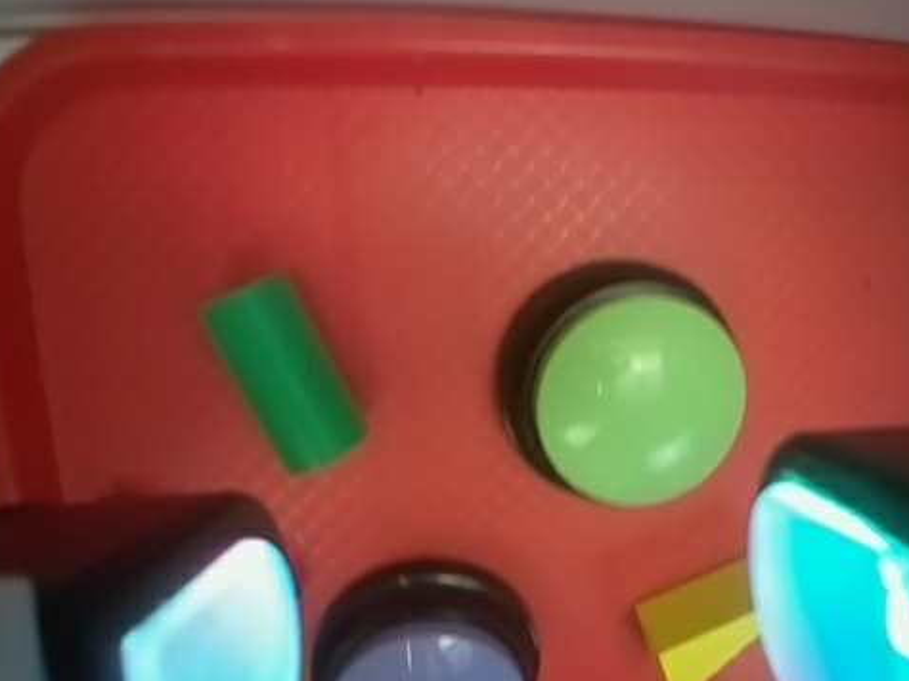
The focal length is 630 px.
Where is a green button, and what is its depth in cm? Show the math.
Location: (643, 383)
Edge pixels: (534, 400), (745, 400)
Size in the image = 745 - 534 = 211 px
Physical size ≈ 6.9 cm
Depth = focal length · physical size / size in the image = 630 · 6.9 / 211 = 20.6 cm
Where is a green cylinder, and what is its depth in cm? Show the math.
Location: (265, 335)
Edge pixels: (241, 290), (333, 462)
Size in the image = √((333 - 241)² + (462 - 290)²) = 195 px
Physical size ≈ 5.8 cm
Depth = focal length · physical size / size in the image = 630 · 5.8 / 195 = 18.7 cm
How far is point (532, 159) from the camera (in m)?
0.213
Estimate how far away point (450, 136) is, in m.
0.207
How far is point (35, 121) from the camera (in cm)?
18.2
